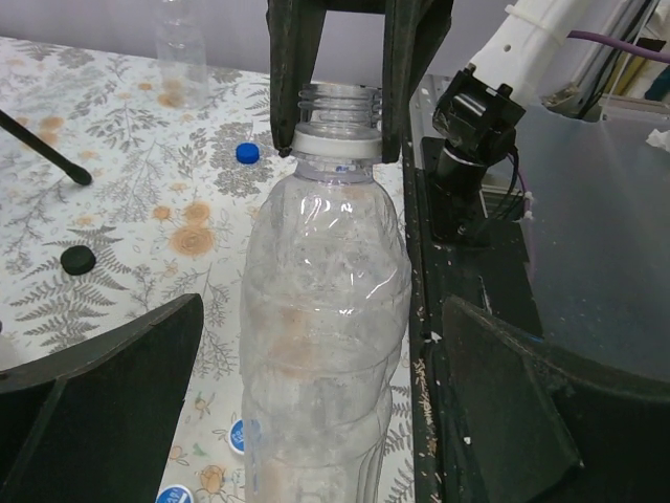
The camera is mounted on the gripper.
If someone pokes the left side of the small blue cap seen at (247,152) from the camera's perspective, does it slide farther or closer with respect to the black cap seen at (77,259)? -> farther
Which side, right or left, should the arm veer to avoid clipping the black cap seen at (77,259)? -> right
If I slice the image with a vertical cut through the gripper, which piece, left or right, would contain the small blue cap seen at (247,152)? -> left
